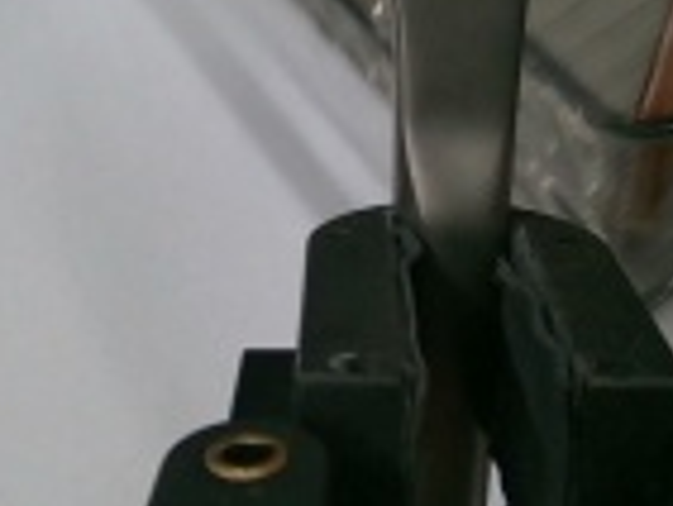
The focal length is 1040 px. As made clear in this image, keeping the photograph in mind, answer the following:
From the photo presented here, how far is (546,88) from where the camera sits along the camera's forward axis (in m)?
0.157

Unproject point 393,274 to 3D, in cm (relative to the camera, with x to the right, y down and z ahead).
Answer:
(0.5, 0.2, 8.5)

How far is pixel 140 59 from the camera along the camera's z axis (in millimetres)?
266

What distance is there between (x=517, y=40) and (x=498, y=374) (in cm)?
2.9

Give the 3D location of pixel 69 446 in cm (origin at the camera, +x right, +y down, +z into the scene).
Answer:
(-5.6, 4.1, 22.2)

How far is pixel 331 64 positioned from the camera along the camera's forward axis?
0.255 meters

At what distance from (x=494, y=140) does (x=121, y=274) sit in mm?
162

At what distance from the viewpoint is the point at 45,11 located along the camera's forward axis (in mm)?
279

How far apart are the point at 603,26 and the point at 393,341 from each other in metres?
0.190

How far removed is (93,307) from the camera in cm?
23.6

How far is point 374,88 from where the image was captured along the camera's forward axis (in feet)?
0.815

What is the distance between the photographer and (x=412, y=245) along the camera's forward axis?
92 mm

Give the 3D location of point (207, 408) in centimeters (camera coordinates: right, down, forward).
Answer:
(-2.7, 3.2, 22.0)

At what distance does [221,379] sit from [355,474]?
0.498ft

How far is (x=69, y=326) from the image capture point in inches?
9.22

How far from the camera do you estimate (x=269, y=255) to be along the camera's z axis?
0.234 m

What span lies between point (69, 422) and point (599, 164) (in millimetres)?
127
